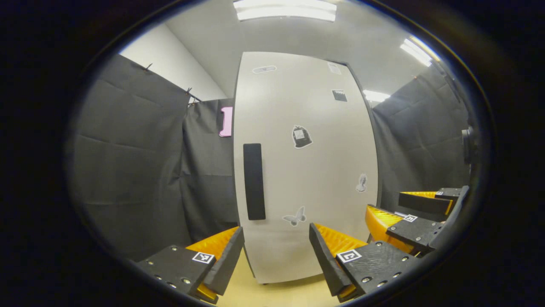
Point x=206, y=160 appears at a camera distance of 100.5 centimetres.
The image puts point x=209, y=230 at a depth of 83.8 centimetres.
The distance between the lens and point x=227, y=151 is 106.1 centimetres.
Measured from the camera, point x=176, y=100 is 94.8 centimetres away.
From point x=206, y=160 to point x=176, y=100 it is 74.1 centimetres.
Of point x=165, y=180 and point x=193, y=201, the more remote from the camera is point x=193, y=201.
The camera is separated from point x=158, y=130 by 75.1 centimetres.
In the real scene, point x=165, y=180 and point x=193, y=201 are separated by 28.6 centimetres, point to point.
